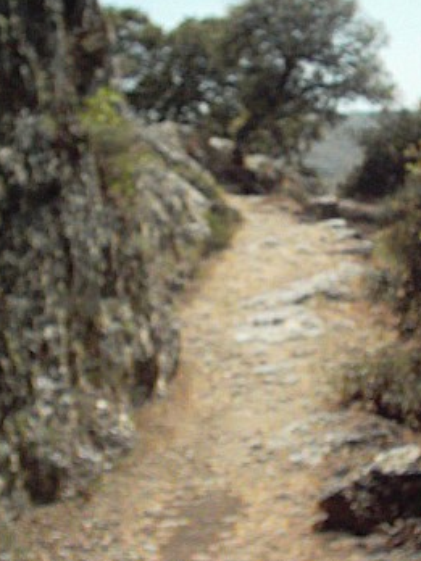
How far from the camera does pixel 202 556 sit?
7715mm

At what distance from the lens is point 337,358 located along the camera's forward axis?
1214 cm

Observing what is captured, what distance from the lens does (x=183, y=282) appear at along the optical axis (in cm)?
1524

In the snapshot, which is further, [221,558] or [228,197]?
[228,197]

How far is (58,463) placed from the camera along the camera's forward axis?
27.0ft

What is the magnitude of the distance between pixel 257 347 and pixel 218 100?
2075 cm

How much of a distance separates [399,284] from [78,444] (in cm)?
621

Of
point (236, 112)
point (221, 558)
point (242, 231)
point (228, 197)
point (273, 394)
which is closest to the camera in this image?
point (221, 558)

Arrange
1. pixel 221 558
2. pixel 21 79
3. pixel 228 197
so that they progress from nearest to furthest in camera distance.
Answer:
pixel 221 558 < pixel 21 79 < pixel 228 197

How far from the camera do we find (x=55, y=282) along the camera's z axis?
914cm

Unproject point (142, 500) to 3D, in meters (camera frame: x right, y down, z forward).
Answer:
(-0.58, 1.88, 8.54)

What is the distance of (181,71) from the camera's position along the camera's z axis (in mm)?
33359

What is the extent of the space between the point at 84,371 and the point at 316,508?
2540 millimetres

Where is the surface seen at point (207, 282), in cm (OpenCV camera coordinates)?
(-5, 4, 1587)

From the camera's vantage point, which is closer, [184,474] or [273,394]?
[184,474]

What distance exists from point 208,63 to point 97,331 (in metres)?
24.2

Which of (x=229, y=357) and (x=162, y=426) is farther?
(x=229, y=357)

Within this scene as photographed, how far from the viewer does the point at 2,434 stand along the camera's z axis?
25.1 ft

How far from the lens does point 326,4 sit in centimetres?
2646

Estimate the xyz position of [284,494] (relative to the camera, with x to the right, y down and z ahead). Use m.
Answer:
(0.65, 1.88, 8.75)

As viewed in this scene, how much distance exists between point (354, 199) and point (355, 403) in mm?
15623

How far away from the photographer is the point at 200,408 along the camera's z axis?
10.9 meters

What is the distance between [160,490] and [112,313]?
219 centimetres
